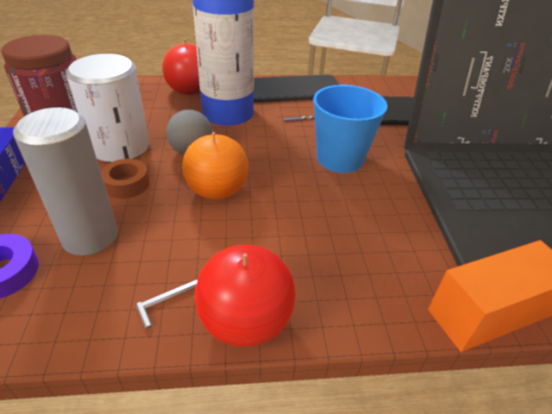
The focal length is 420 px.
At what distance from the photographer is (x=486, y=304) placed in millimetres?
314

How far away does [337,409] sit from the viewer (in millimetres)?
1208

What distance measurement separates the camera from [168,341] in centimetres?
34.0

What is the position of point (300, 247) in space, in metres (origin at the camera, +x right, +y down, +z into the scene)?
(0.025, 0.042, 0.424)

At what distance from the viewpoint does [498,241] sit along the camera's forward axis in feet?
1.394

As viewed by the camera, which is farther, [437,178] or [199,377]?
[437,178]

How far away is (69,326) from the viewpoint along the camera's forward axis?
13.67 inches

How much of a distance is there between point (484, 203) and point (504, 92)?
15.2 cm

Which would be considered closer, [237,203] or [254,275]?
[254,275]

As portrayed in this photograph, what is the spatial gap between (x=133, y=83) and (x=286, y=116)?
23.0cm

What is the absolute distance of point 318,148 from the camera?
52.0 centimetres

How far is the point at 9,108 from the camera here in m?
2.392

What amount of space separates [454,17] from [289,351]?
0.401 meters

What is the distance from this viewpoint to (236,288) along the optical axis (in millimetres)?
298

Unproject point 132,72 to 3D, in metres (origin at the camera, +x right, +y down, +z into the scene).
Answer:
(-0.161, -0.150, 0.468)

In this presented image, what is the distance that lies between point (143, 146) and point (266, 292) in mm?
309
